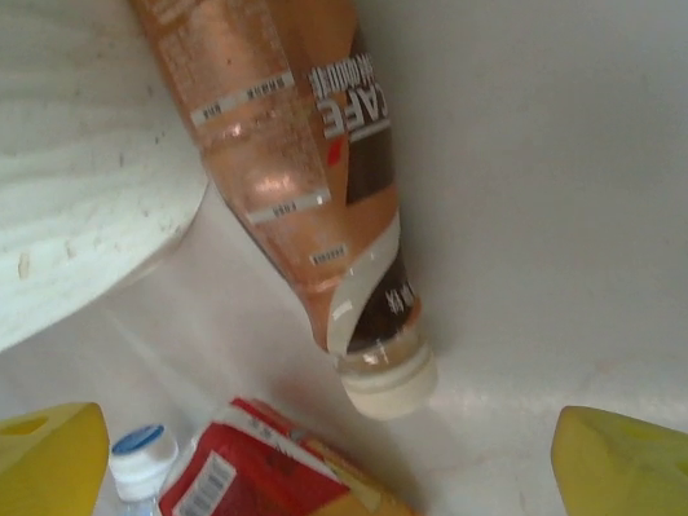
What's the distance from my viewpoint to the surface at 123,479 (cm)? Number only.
22.3

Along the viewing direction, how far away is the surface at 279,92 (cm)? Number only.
12.4

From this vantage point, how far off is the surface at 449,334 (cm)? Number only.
18.3

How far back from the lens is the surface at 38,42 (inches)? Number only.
4.8

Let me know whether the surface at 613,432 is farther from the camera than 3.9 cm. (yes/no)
Yes

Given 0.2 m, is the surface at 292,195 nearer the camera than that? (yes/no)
Yes

